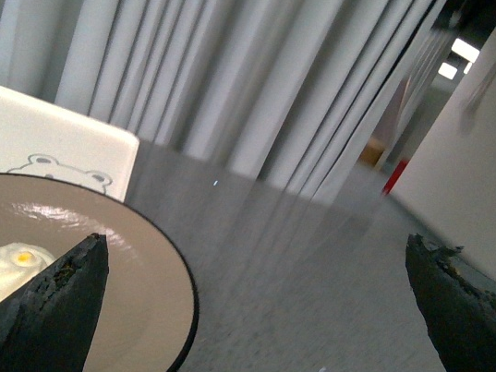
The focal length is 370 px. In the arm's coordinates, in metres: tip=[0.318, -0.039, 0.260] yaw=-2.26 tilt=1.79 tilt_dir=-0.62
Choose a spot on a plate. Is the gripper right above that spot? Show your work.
Plate: at (138, 260)
Where the gripper would land: below the picture
Offset right in the picture ≈ -0.035 m
Offset up in the picture ≈ 0.175 m
Picture right, in the arm's axes = (cos(yaw), sin(yaw)) = (cos(-2.26), sin(-2.26)) = (-0.636, -0.772)
Picture up, in the arm's axes = (-sin(yaw), cos(yaw)) = (0.772, -0.636)
Move = offset right × picture right + offset up × picture up = -0.035 × (-0.636, -0.772) + 0.175 × (0.772, -0.636) = (0.157, -0.084) m
Goal = tip + move = (0.318, -0.039) + (0.157, -0.084) = (0.475, -0.123) m
Distance to move = √(0.157² + (-0.084)²) = 0.178 m
Lined up (within 0.02 m)? 0.178 ≥ 0.02, so no
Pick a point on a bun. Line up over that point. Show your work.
Bun: at (1, 276)
Where the gripper would land: below the picture
Offset right in the picture ≈ -0.103 m
Offset up in the picture ≈ 0.091 m
Picture right, in the arm's axes = (cos(yaw), sin(yaw)) = (cos(-2.26), sin(-2.26)) = (-0.636, -0.772)
Picture up, in the arm's axes = (-sin(yaw), cos(yaw)) = (0.772, -0.636)
Move = offset right × picture right + offset up × picture up = -0.103 × (-0.636, -0.772) + 0.091 × (0.772, -0.636) = (0.136, 0.022) m
Goal = tip + move = (0.318, -0.039) + (0.136, 0.022) = (0.454, -0.017) m
Distance to move = √(0.136² + 0.022²) = 0.138 m
Lined up to begin with (within 0.02 m)? 0.138 ≥ 0.02, so no
